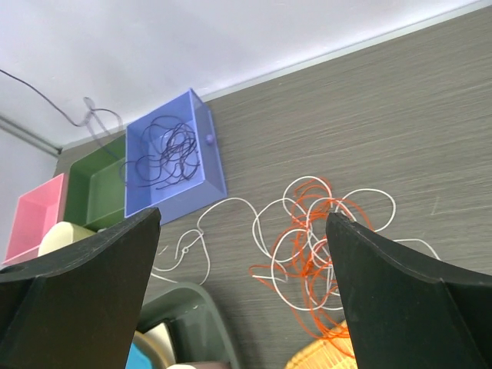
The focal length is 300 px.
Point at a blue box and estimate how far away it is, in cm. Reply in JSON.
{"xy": [149, 134], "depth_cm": 66.2}
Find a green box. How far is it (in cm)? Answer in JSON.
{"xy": [94, 207], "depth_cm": 67.8}
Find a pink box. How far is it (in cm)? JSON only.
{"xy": [40, 211], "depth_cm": 73.3}
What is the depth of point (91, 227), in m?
0.569
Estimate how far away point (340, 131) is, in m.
0.487
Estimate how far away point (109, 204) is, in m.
0.661
